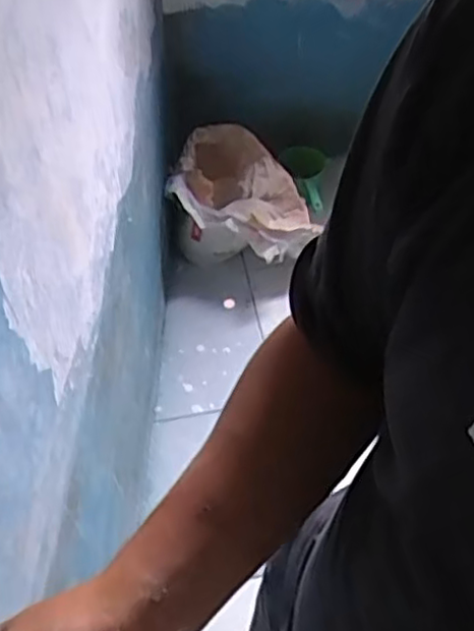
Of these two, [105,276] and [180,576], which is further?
[105,276]

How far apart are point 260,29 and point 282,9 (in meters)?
0.07

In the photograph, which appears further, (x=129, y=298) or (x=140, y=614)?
(x=129, y=298)

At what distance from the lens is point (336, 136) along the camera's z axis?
2033mm

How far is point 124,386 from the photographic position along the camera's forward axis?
146.0 cm

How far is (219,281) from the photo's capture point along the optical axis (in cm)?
197.1

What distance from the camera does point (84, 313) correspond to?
1.09 m

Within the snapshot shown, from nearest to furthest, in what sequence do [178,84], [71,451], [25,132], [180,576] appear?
[180,576]
[25,132]
[71,451]
[178,84]

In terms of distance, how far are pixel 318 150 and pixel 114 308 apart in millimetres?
938

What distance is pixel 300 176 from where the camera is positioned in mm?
2069

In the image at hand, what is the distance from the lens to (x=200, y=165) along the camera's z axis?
1.87 meters

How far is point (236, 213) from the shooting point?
6.052 ft

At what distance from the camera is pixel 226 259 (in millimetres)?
1989

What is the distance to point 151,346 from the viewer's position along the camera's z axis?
163.9 centimetres

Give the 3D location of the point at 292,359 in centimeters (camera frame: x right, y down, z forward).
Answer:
(3.6, 2.9, 47.1)

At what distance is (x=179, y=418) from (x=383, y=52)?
108.2 cm

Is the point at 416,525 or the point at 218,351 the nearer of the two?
the point at 416,525

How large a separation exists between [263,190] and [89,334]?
857 millimetres

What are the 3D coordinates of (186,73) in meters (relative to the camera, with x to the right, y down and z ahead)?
(-0.126, -0.604, 1.765)

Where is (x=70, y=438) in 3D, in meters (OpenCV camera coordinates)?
(-0.235, 0.172, 1.010)

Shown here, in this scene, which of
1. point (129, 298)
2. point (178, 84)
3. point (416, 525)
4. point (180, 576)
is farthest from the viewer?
point (178, 84)

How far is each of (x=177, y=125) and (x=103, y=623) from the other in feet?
5.17

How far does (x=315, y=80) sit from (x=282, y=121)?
0.14 meters
